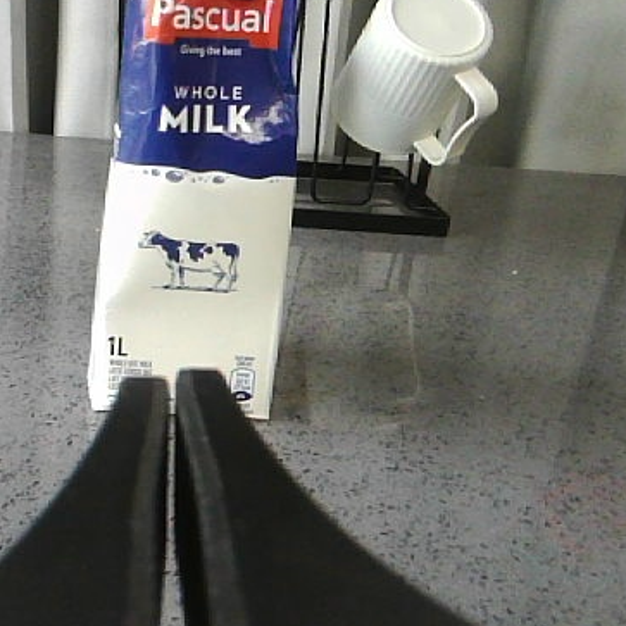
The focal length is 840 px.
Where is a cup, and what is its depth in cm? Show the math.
Location: (409, 69)
Endpoints: (359, 40), (494, 110)
Span in the image = √((494 − 359)² + (110 − 40)²) = 152 px
True span ≈ 9.6 cm
Depth = focal length × true span ÷ span in the image = 840 × 9.6 ÷ 152 = 53.1 cm
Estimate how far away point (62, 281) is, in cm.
46.2
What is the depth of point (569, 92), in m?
0.784
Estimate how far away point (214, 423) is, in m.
0.097
